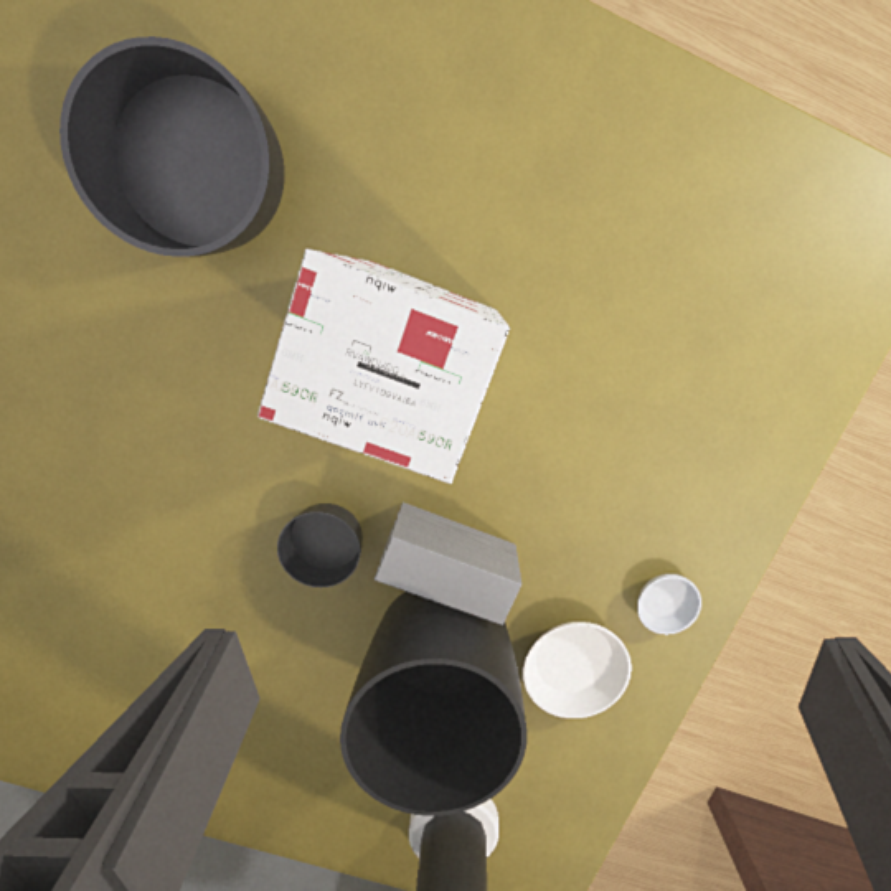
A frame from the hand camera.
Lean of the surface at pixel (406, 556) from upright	90 degrees
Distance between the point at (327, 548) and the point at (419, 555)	12cm
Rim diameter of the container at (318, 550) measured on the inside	7cm
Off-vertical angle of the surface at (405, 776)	1 degree
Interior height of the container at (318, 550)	3cm
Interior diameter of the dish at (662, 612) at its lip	6cm
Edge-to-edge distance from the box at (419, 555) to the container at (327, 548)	2cm
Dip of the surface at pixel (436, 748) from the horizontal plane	87 degrees
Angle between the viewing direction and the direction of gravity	15 degrees
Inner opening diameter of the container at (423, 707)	13cm
